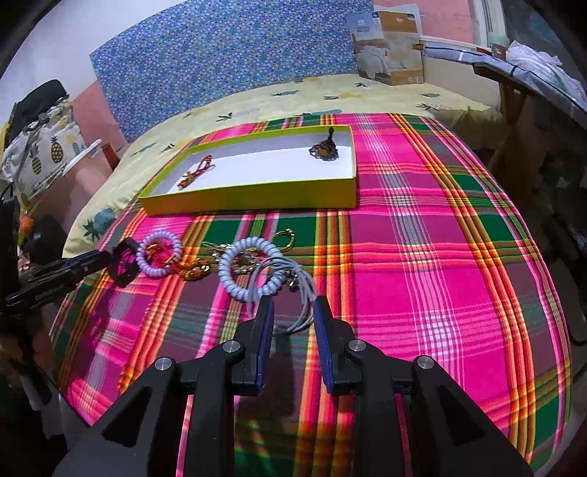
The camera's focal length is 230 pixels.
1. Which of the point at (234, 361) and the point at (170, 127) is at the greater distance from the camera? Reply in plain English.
Between the point at (170, 127) and the point at (234, 361), the one that lies farther from the camera is the point at (170, 127).
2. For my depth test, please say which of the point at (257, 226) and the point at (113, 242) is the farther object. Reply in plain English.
Depth comparison of the point at (257, 226) and the point at (113, 242): the farther is the point at (113, 242).
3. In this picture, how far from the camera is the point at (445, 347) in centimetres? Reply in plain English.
The estimated depth of the point at (445, 347) from the camera is 10.9 centimetres.
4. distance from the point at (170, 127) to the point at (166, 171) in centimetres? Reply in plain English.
A string stretched from the point at (170, 127) to the point at (166, 171) would measure 103.5 centimetres.
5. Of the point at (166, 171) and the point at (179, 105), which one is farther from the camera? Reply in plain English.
Of the point at (179, 105) and the point at (166, 171), the one with the larger depth is the point at (179, 105).
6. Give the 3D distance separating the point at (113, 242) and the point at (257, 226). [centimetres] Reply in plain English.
The distance separating the point at (113, 242) and the point at (257, 226) is roughly 23.0 centimetres.
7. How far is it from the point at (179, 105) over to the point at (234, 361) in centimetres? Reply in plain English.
From the point at (179, 105) to the point at (234, 361) it is 160.1 centimetres.
